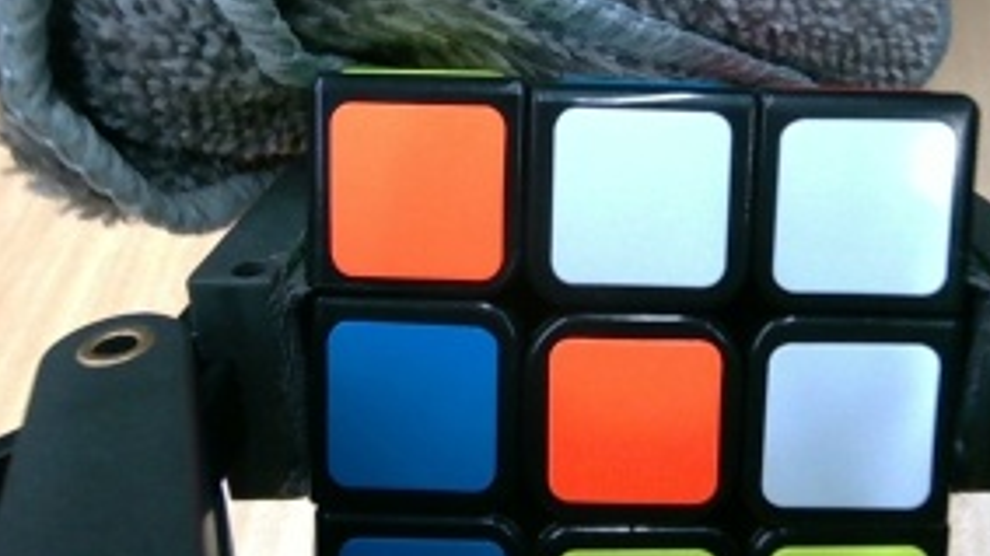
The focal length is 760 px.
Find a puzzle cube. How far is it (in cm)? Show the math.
Location: (634, 372)
Opposite edges: (309, 353), (956, 365)
Apparent span = √((956 − 309)² + (365 − 353)²) = 647 px
Actual span ≈ 6.5 cm
Depth = focal length × actual span / apparent span = 760 × 6.5 / 647 = 7.6 cm
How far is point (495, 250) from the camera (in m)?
0.075
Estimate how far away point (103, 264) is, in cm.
24.4
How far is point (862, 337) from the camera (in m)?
0.075
